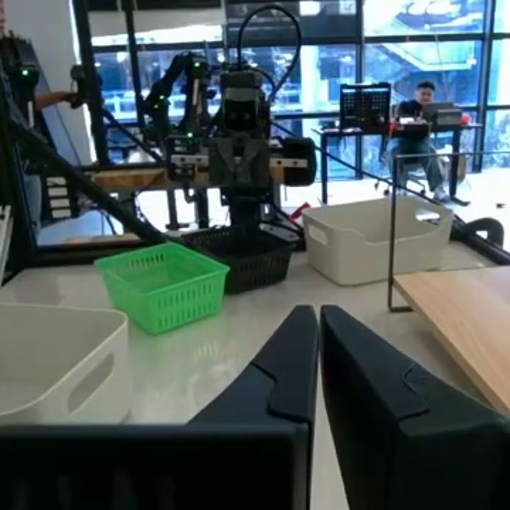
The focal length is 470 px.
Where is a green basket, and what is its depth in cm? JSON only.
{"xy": [173, 303], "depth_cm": 51.9}
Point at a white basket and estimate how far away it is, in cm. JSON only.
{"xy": [421, 240], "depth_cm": 63.8}
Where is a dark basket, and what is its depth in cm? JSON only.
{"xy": [267, 261], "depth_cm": 62.2}
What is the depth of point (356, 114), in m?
3.709
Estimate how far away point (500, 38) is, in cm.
367.6
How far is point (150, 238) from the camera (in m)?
0.725
